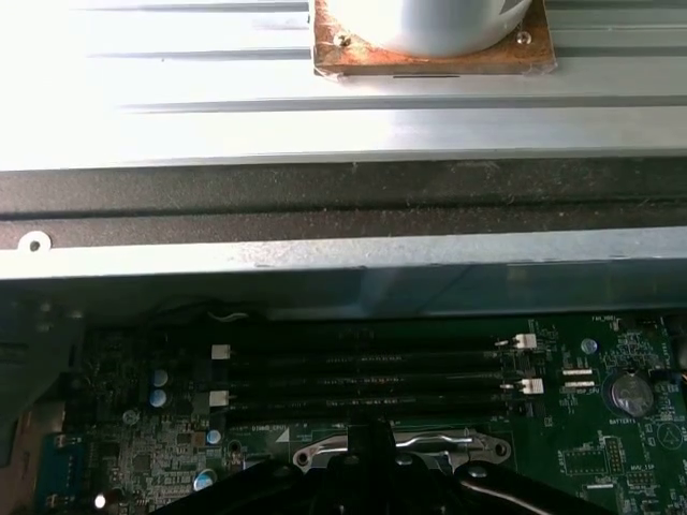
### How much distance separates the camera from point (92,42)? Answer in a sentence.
The z-distance from the camera to point (92,42) is 27.8 cm.

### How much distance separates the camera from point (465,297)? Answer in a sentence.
The z-distance from the camera to point (465,297) is 17.2 cm.

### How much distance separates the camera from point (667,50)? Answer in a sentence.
The z-distance from the camera to point (667,50) is 28.5 cm.

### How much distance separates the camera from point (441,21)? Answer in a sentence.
The z-distance from the camera to point (441,21) is 25.1 cm.

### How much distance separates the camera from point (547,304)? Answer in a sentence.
The z-distance from the camera to point (547,304) is 19.6 cm.

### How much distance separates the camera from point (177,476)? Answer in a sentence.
The z-distance from the camera to point (177,476) is 19.5 cm.

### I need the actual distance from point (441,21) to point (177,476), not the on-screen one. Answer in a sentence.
The 3D distance between point (441,21) and point (177,476) comes to 28.4 cm.

